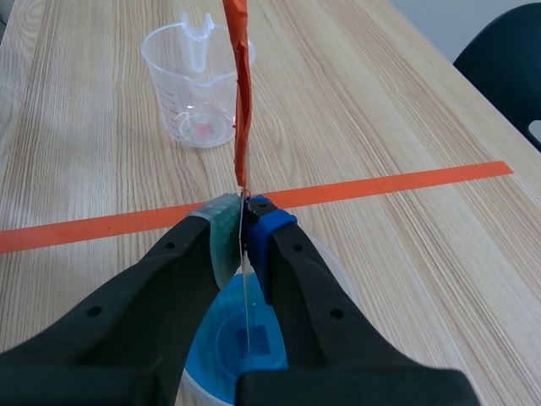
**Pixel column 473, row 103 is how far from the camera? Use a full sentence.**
In this image, the depth of pixel column 473, row 103 is roughly 44.7 centimetres.

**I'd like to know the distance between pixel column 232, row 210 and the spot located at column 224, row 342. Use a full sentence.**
The direct distance between pixel column 232, row 210 and the spot located at column 224, row 342 works out to 13.5 centimetres.

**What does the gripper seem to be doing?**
Holding a thin orange item over a container

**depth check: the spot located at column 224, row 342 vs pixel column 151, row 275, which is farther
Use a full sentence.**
In terms of distance to the camera, between the spot located at column 224, row 342 and pixel column 151, row 275 the larger belongs to the spot located at column 224, row 342.

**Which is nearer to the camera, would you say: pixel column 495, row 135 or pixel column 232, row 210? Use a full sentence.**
Measured from the camera, the closer of pixel column 495, row 135 and pixel column 232, row 210 is pixel column 232, row 210.

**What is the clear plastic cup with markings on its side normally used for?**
Measuring liquids

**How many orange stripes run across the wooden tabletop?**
There is one orange stripe across the tabletop.

